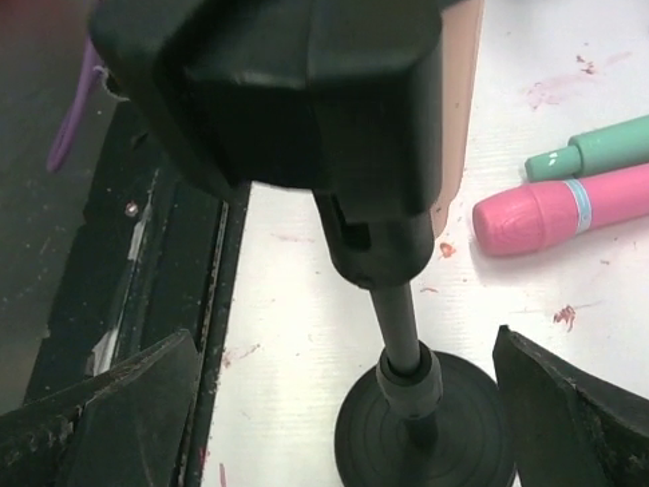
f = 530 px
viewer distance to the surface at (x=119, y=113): 53.0 cm.
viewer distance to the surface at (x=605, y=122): 40.2 cm.
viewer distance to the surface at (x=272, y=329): 37.3 cm.
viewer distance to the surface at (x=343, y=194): 6.8 cm.
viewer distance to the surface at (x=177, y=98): 6.2 cm.
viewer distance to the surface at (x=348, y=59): 5.4 cm.
